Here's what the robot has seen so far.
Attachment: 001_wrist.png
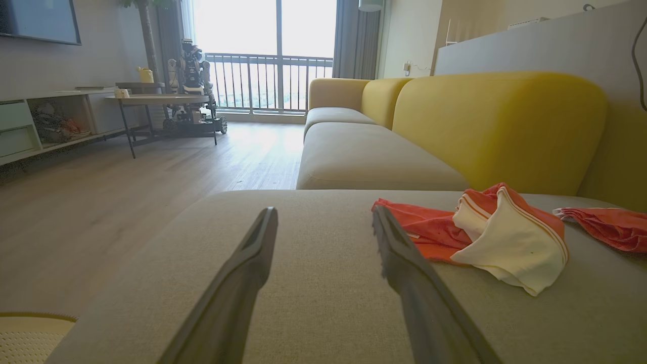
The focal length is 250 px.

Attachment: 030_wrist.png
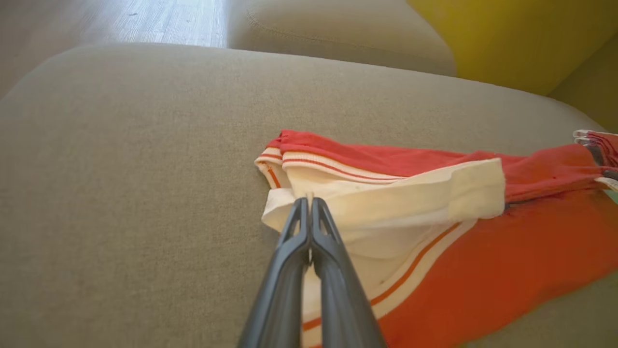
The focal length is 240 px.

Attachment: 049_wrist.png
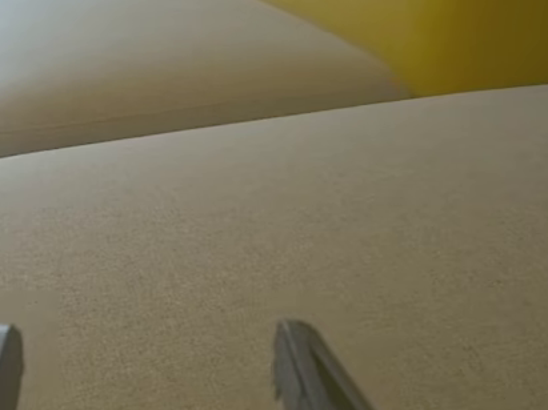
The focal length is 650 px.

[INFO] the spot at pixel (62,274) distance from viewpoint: 0.33m
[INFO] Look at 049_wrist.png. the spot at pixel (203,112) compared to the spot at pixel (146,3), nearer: the spot at pixel (203,112)
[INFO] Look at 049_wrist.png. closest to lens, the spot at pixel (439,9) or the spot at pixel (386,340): the spot at pixel (386,340)
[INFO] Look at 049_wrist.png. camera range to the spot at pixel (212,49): 0.84m
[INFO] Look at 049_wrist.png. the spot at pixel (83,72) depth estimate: 0.76m
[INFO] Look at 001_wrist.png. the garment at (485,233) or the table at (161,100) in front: the garment
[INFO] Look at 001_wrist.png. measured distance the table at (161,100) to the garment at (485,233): 2.44m
